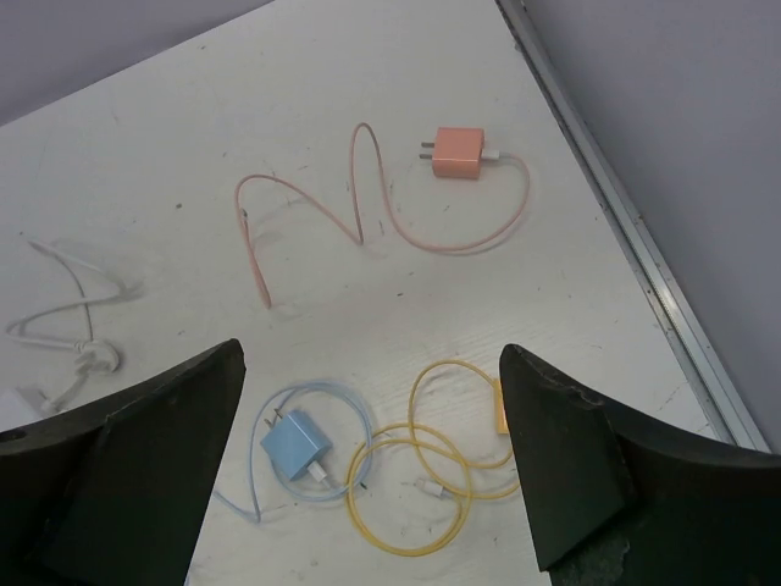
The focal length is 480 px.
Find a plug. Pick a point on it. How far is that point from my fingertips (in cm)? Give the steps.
Where the fingertips would meet: at (370, 353), depth ~ 14.9 cm
Plug: at (457, 155), depth ~ 42.8 cm
Ahead = object depth - fingertip depth = 42.8 - 14.9 = 27.9 cm
Right of the fingertips ~ 6.6 cm
Down from the fingertips ~ -14.6 cm
Distance = sqrt(ahead**2 + right**2 + down**2) = sqrt(27.9**2 + 6.6**2 + (-14.6)**2) = 32.2 cm
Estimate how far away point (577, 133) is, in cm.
44.6
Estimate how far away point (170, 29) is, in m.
0.566
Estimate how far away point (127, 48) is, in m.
0.572
